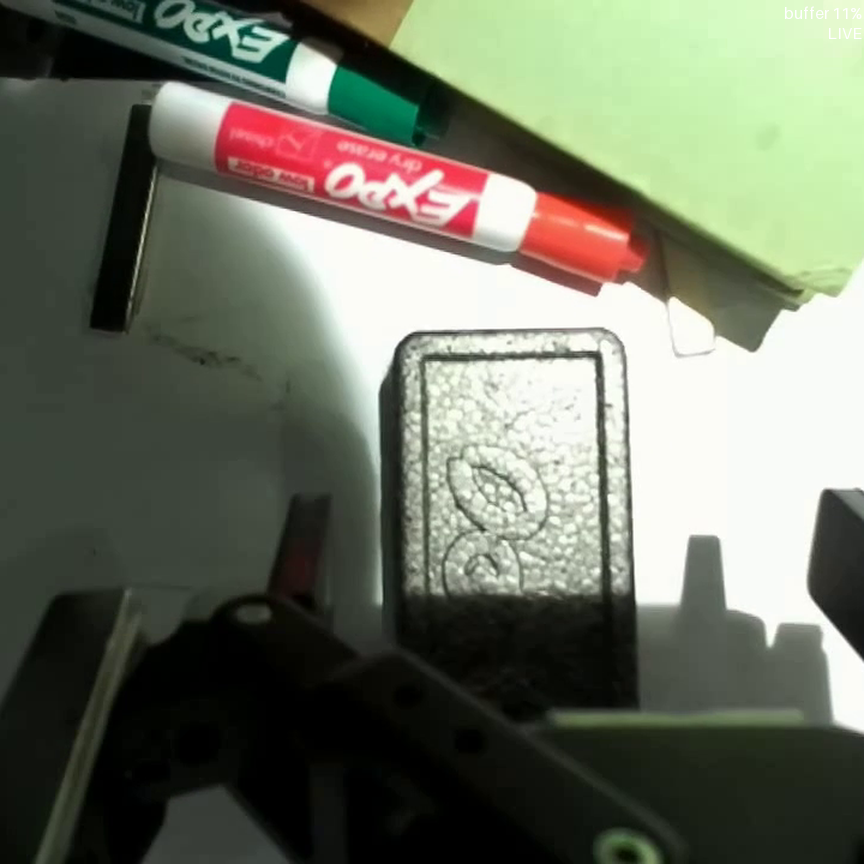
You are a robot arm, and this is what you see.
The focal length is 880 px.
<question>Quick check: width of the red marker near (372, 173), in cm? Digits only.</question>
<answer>1.7</answer>
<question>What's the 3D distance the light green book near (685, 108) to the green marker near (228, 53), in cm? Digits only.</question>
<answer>10.4</answer>
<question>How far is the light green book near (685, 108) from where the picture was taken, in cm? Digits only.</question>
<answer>17.9</answer>
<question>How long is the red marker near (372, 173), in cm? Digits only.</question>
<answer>11.9</answer>
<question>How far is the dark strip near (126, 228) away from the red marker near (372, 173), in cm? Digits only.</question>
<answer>6.6</answer>
